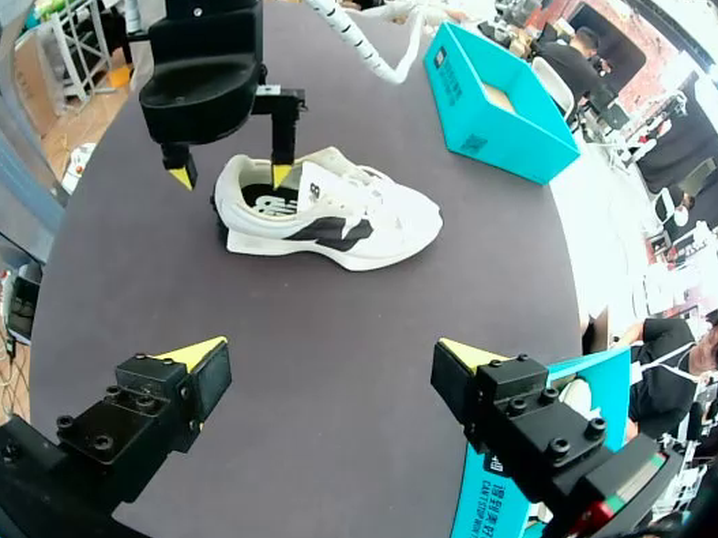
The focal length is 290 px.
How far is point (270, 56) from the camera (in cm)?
52.3
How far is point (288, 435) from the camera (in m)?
0.271
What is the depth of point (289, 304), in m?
0.335
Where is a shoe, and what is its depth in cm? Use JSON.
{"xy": [338, 210], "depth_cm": 29.3}
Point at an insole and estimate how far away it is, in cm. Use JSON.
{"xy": [266, 200], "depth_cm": 33.4}
